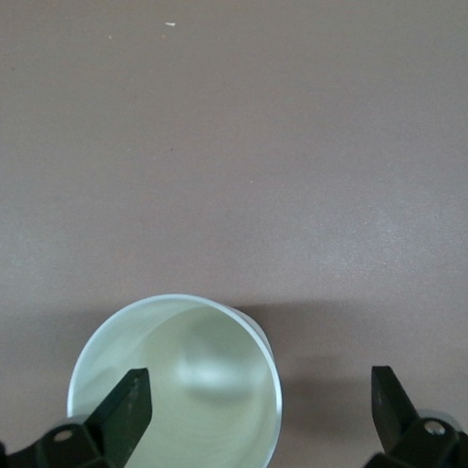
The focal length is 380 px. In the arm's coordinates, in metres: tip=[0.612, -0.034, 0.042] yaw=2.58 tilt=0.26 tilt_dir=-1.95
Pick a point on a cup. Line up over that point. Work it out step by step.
Cup: pixel (207, 355)
Where the gripper would land: (269, 354)
Offset right in the image ~ -0.035 m
Offset up in the image ~ -0.001 m
Image right, in the arm's axes = (cos(yaw), sin(yaw)) = (cos(2.58), sin(2.58)) = (-0.846, 0.533)
Image up, in the arm's axes = (-sin(yaw), cos(yaw)) = (-0.533, -0.846)
Move = offset right * image right + offset up * image up = -0.035 * (-0.846, 0.533) + (-0.001) * (-0.533, -0.846) = (0.030, -0.018) m
Goal = tip + move = (0.612, -0.034) + (0.030, -0.018) = (0.642, -0.052) m
Length of the move = sqrt(0.030**2 + (-0.018)**2) = 0.035 m
Lined up to begin with (within 0.02 m)? 0.035 >= 0.02, so no
